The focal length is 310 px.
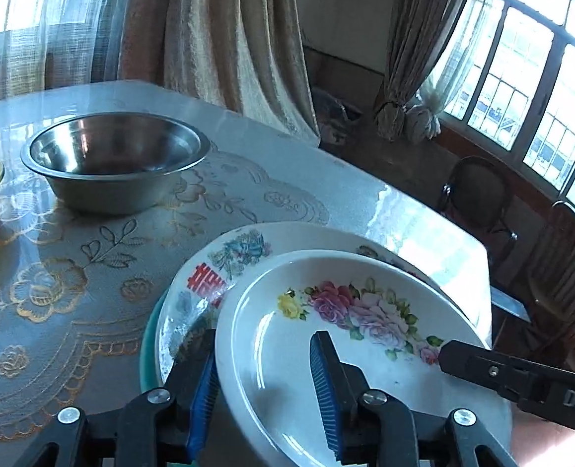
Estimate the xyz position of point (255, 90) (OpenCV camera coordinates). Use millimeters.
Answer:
(-122, -589, 1150)

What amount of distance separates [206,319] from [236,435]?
0.056 m

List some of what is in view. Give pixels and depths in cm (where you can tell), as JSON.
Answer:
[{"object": "table", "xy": [320, 179], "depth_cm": 41.8}, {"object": "steel bowl", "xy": [116, 161], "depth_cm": 27.2}, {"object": "teal plate", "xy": [150, 359]}]

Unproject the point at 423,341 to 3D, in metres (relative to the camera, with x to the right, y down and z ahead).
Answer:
(0.085, 0.064, 0.166)

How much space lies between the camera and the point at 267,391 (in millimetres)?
115

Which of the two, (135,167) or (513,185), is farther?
(513,185)

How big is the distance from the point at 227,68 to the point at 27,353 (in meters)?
1.035

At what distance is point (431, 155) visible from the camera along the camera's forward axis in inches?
73.81

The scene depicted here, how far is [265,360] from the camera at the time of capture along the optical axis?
5.02 inches

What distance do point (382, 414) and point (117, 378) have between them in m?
0.127

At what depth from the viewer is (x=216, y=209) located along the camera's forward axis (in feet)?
0.915

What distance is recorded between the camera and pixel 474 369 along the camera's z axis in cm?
12.1

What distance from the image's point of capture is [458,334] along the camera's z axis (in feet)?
0.520

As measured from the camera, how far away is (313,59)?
204.1cm

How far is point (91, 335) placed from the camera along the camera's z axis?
137 mm

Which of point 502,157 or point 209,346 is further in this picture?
point 502,157

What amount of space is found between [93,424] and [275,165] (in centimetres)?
38.5

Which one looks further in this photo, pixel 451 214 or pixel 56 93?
pixel 451 214
